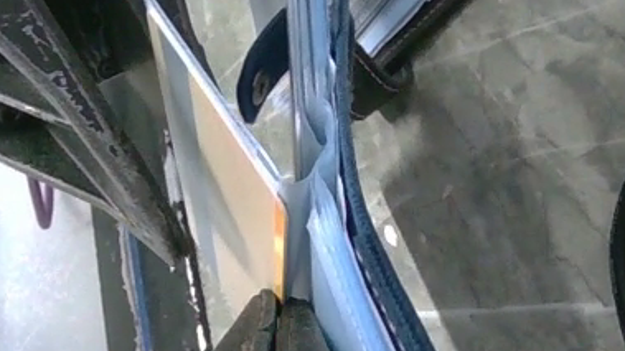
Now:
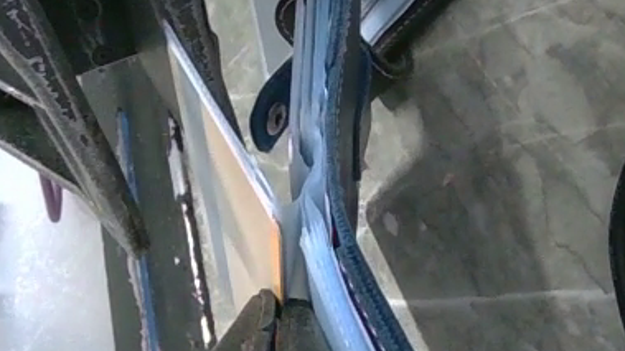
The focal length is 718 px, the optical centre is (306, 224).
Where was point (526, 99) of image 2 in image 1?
[527, 114]
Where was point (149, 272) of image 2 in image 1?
[143, 279]
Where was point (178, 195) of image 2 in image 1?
[174, 203]
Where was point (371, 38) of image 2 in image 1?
[372, 50]
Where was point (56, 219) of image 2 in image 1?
[47, 226]
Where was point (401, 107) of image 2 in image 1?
[400, 120]
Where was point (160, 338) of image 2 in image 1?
[155, 346]
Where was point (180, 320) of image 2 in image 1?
[176, 327]
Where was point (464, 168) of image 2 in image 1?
[464, 181]
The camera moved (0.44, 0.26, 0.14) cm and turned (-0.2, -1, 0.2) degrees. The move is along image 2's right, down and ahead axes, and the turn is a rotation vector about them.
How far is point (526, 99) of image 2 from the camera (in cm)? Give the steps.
Same point in image 1: (527, 114)
Lens distortion: small
Without the rotation = (527, 114) rotated by (0.2, 1, -0.2) degrees = (541, 110)
Disparity in x = 541 − 526 = 15 px
Pixels from centre = 541 − 306 = 235 px
Depth = (focal length × move right − pixels from centre × move ahead) ÷ disparity = (718 × 0.44 − 235 × 0.14) ÷ 15 = (315.92 − 32.9) ÷ 15 = 283.02 ÷ 15 = 18.9 cm
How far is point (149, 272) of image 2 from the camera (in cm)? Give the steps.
Same point in image 1: (143, 279)
Lens distortion: small
Without the rotation = (143, 279) rotated by (0.2, 1, -0.2) degrees = (156, 277)
Disparity in x = 156 − 149 = 7 px, too small to triangulate
Depth by eye ≈ 41.1 cm
